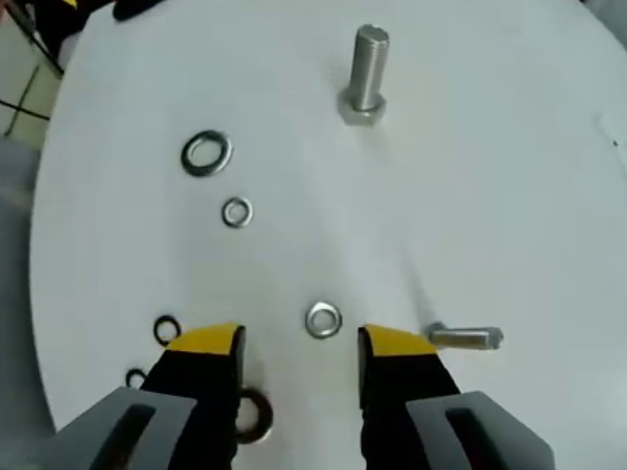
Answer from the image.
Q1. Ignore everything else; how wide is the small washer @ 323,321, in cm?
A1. The small washer @ 323,321: about 1.9 cm.

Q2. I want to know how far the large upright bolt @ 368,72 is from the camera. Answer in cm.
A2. I'd say 15.7 cm.

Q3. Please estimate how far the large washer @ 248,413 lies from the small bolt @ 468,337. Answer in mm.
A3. Approximately 113 mm.

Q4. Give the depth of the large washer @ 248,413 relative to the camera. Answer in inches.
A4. The camera is 4.9 in from the large washer @ 248,413.

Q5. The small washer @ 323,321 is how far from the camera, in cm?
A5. Maybe 14.4 cm.

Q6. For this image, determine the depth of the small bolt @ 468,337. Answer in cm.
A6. I'd say 9.7 cm.

